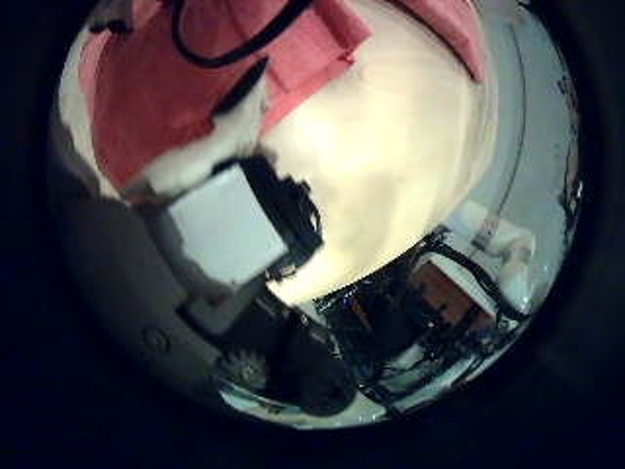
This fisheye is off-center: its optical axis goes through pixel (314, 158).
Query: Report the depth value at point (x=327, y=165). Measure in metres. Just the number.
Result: 0.090
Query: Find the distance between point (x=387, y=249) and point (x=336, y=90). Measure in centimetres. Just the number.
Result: 19.1
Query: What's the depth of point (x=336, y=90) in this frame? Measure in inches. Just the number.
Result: 3.1
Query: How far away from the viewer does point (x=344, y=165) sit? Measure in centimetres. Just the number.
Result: 9.4
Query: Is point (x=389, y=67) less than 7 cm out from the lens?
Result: no
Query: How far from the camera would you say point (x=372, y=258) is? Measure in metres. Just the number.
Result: 0.152
